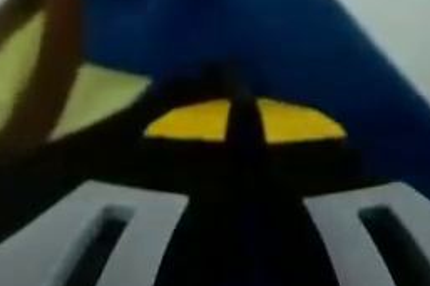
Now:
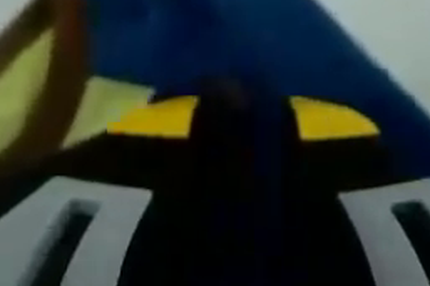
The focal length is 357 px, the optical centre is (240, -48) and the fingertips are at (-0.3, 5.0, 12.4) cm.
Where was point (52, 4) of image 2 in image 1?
out of view
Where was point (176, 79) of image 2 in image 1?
[174, 68]
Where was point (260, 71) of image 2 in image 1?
[258, 59]
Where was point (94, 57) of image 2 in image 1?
[87, 42]
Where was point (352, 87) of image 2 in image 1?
[357, 79]
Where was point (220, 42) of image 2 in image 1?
[221, 31]
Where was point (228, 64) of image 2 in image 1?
[228, 51]
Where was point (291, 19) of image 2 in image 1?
[297, 4]
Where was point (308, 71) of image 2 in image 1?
[313, 60]
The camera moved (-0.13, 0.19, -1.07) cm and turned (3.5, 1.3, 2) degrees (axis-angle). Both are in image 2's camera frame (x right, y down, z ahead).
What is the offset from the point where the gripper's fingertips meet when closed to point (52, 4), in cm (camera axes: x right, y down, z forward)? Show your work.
Match in image 1: out of view, so can't triangulate
Depth by eye ~ 14.7 cm
Right of the camera ~ -8.7 cm
Down from the camera ~ 2.4 cm
Offset = (right, down, depth) - fingertips = (-8.7, 2.4, 14.7) - (-0.3, 5.0, 12.4) = (-8.4, -2.6, 2.3) cm
Would the fingertips close on that exact spot? no
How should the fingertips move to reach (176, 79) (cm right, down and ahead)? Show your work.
Match in image 1: (174, 68)
Lens distortion: too large to triangulate
Depth by eye ~ 13.7 cm
Right of the camera ~ -2.6 cm
Down from the camera ~ 5.2 cm
Offset = (right, down, depth) - fingertips = (-2.6, 5.2, 13.7) - (-0.3, 5.0, 12.4) = (-2.3, 0.2, 1.3) cm
Would the fingertips close on that exact spot? maybe
